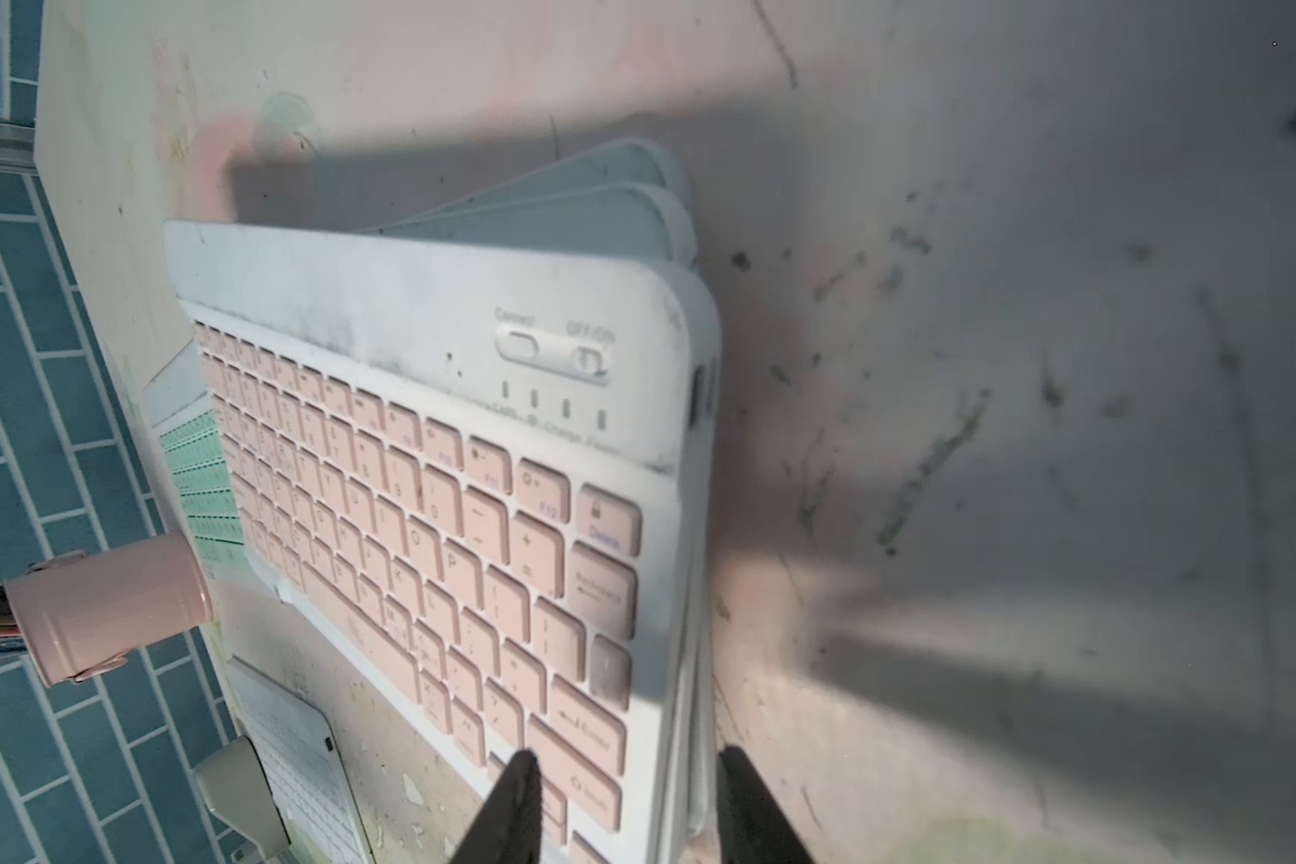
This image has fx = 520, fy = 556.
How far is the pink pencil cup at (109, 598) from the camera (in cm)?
42.8
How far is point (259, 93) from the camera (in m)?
0.182
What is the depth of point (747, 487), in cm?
10.1
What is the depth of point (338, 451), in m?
0.158
